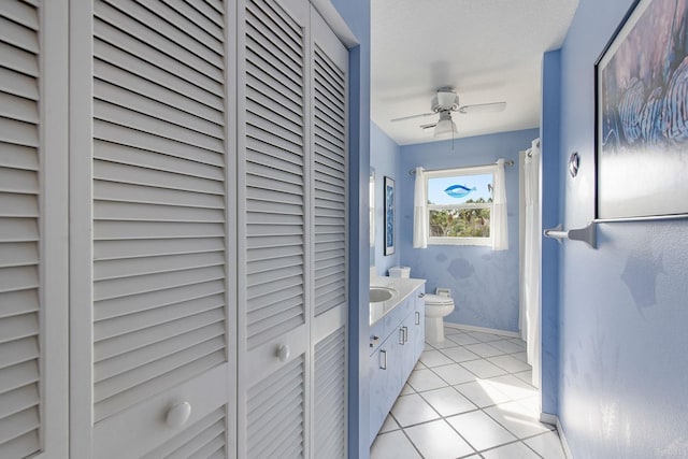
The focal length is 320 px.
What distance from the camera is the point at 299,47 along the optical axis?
1013 millimetres

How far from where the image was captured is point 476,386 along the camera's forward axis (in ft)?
8.71

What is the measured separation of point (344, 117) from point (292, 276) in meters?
0.73

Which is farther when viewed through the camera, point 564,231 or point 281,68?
point 564,231

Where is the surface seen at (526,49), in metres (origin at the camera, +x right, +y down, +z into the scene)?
(1.20, -1.18, 2.09)

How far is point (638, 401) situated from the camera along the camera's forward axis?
94 cm

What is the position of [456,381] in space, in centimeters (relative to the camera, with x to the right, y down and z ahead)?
(97, 131, 275)

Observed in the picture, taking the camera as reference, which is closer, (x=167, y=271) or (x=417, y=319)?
(x=167, y=271)

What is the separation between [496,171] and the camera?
383cm

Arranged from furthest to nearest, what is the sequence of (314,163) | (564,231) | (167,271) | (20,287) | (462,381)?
(462,381) → (564,231) → (314,163) → (167,271) → (20,287)

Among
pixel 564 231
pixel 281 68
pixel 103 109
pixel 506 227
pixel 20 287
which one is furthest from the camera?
pixel 506 227

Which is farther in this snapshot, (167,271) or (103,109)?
(167,271)

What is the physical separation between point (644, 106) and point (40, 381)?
1461mm

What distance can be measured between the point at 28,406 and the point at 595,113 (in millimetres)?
1892

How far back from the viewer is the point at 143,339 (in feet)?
1.88

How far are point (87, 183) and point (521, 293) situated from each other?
4139 mm

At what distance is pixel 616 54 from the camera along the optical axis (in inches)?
44.1

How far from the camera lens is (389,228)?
3914 millimetres

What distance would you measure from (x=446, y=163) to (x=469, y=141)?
0.37 metres

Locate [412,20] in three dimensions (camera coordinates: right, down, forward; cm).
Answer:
(39, -119, 181)

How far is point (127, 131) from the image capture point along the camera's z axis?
1.80 feet

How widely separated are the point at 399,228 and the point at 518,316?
1770 millimetres

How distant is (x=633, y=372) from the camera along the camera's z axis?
0.98m
